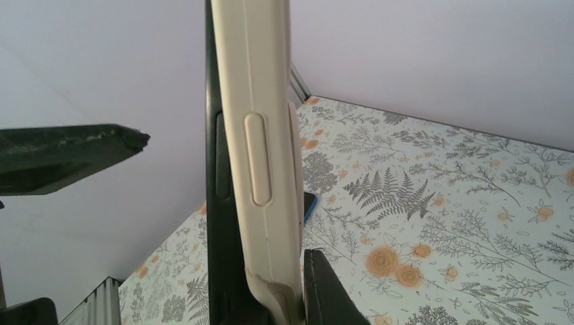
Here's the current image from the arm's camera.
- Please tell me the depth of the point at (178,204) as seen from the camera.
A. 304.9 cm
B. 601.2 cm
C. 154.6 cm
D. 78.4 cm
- D. 78.4 cm
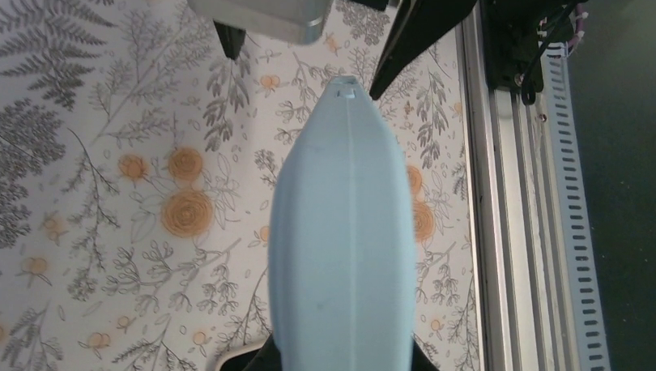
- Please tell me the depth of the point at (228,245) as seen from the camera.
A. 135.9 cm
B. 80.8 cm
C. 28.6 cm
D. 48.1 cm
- C. 28.6 cm
